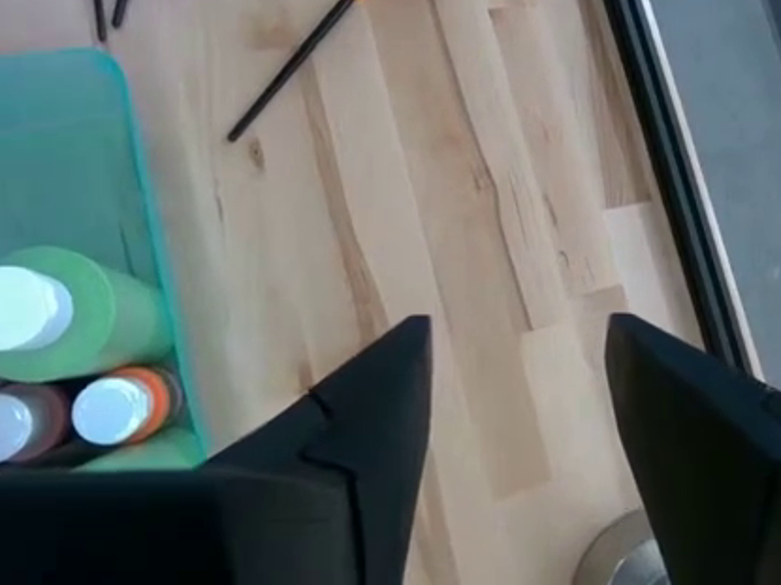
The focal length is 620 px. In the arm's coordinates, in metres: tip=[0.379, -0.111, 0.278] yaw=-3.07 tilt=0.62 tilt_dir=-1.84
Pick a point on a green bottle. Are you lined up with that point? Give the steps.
Green bottle: at (57, 318)
Going straight down, the gripper lands at: (384, 371)
Offset right in the picture ≈ -0.124 m
Offset up in the picture ≈ 0.014 m
Picture right, in the arm's axes = (cos(yaw), sin(yaw)) = (cos(-3.07), sin(-3.07)) = (-0.997, -0.072)
Picture up, in the arm's axes = (-sin(yaw), cos(yaw)) = (0.072, -0.997)
Move = offset right × picture right + offset up × picture up = -0.124 × (-0.997, -0.072) + 0.014 × (0.072, -0.997) = (0.125, -0.005) m
Goal = tip + move = (0.379, -0.111) + (0.125, -0.005) = (0.504, -0.116) m
Length of the move = √(0.125² + (-0.005)²) = 0.125 m
Lined up (within 0.02 m)? 0.125 ≥ 0.02, so no
